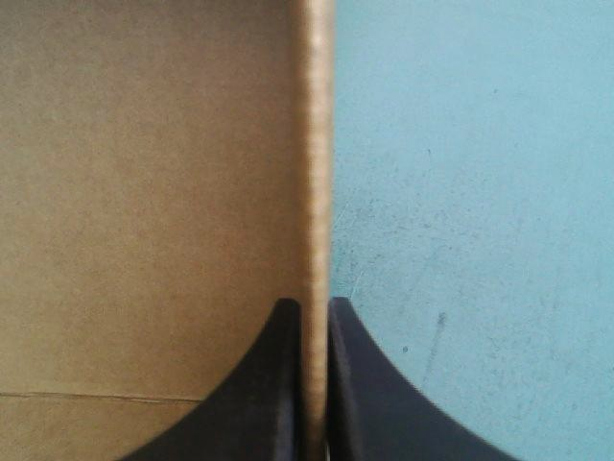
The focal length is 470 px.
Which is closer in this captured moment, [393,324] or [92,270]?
[92,270]

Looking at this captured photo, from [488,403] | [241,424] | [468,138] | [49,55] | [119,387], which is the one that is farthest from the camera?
[468,138]

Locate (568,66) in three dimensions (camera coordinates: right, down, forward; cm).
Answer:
(24.5, -13.2, 44.7)

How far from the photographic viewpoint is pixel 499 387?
363 mm

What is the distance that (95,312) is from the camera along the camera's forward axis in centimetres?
17.6

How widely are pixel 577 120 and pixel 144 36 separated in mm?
406

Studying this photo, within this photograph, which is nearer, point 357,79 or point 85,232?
point 85,232

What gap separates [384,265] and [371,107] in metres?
0.148

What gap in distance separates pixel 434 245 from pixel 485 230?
0.151ft

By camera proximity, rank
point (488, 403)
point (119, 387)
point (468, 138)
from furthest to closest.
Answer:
point (468, 138) > point (488, 403) > point (119, 387)

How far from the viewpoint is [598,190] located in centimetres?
41.0

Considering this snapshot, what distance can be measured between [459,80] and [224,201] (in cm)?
35.0

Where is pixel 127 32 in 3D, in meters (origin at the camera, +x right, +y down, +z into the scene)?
(-0.057, -0.056, 0.152)

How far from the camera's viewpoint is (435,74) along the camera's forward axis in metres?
0.448

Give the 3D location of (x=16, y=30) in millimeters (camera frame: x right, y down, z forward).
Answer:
(-93, -57, 154)

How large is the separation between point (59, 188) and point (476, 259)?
324 mm

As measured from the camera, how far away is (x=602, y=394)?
0.362 metres

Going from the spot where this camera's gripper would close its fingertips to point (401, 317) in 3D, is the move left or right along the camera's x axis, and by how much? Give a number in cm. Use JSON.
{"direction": "right", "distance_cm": 7.5}

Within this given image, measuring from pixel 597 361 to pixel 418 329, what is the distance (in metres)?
0.137

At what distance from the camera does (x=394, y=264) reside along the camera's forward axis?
392mm

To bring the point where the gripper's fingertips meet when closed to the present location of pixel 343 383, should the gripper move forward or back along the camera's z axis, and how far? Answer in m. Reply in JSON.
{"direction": "back", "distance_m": 0.041}

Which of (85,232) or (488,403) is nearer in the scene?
(85,232)

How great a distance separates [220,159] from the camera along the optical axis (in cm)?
15.9

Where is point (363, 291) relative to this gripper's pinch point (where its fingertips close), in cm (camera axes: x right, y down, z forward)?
(4.5, 3.6, 26.4)

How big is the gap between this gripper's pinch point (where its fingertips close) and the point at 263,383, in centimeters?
4.3

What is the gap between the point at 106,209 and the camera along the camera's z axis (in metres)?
0.165

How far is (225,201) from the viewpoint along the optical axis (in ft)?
0.533
